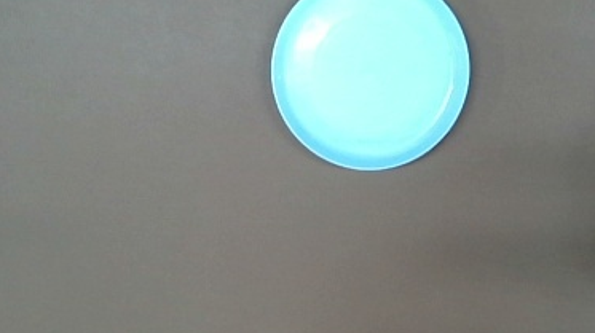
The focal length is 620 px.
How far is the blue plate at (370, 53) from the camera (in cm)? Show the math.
Actual size ≈ 18.4 cm
Opposite edges: (271, 70), (468, 70)
Size in pixels = 468 − 271 = 197 px
Depth = focal length × actual size / size in pixels = 620 × 18.4 / 197 = 57.9 cm
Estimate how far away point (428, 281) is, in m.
0.629
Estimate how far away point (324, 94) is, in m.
0.597
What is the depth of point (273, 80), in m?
0.587
